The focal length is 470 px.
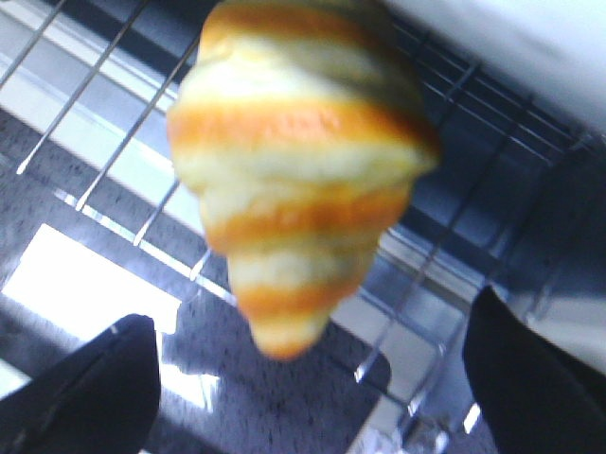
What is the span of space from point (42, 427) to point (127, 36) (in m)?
0.174

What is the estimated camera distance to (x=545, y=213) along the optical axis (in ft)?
0.692

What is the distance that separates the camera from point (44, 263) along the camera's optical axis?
224mm

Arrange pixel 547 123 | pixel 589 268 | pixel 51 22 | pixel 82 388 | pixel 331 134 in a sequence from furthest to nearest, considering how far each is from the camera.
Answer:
1. pixel 547 123
2. pixel 51 22
3. pixel 589 268
4. pixel 331 134
5. pixel 82 388

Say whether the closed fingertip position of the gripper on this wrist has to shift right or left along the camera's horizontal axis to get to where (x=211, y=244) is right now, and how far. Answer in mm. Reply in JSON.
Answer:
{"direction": "left", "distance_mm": 30}

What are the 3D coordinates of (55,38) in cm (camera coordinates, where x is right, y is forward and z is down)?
(-10.2, 19.7, -7.4)

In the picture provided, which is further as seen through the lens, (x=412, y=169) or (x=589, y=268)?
(x=589, y=268)

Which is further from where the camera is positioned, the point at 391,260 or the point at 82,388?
the point at 391,260

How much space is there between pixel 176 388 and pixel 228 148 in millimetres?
149

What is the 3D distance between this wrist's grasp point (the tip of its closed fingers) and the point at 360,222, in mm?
37

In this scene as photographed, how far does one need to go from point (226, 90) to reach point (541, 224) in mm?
159

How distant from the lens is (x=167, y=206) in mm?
199

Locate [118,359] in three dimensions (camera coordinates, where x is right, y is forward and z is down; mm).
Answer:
(-37, 95, 29)

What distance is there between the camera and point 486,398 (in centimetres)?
10.5

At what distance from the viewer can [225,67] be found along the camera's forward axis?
0.121 metres

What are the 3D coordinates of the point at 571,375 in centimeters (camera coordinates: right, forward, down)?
(4.6, 8.0, 2.7)

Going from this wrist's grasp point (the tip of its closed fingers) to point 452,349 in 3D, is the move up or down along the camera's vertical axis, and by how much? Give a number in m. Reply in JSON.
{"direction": "down", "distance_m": 0.026}

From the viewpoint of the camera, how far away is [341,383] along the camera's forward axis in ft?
0.727

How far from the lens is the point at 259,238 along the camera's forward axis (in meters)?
0.129

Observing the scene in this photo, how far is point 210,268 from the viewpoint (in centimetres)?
23.4

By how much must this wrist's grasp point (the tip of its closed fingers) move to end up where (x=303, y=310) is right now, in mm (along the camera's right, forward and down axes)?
(-2, 19, -4)

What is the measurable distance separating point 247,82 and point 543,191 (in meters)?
0.163

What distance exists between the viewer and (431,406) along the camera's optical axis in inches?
7.87

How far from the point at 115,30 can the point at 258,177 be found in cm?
12.6

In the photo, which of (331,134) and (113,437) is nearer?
(113,437)

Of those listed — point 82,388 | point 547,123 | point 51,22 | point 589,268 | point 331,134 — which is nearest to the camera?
point 82,388

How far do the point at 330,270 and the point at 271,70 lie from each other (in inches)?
2.25
